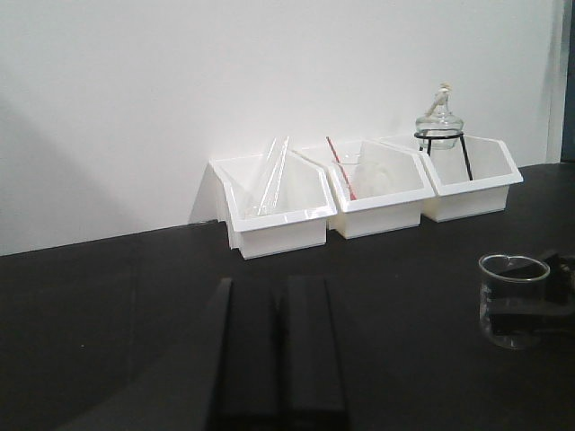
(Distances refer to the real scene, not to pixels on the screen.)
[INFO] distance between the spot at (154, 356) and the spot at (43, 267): 336mm
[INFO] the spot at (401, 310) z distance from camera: 479mm
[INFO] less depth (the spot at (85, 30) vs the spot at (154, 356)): the spot at (154, 356)
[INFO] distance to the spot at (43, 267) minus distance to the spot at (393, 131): -207mm
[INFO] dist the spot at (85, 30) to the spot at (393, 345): 632mm
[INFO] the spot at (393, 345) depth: 423mm
